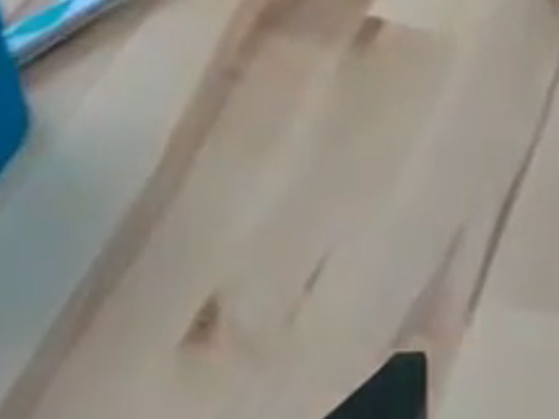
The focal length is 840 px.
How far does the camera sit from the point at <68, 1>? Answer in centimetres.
Roughly 37.2 centimetres.

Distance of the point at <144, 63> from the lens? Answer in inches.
Roughly 14.4 inches.

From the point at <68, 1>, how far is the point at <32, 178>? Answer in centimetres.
Roughly 8.2 centimetres.

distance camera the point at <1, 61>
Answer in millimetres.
Roughly 324 millimetres.

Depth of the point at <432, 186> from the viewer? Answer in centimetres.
Roughly 30.9 centimetres.

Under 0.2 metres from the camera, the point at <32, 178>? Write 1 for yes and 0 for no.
0

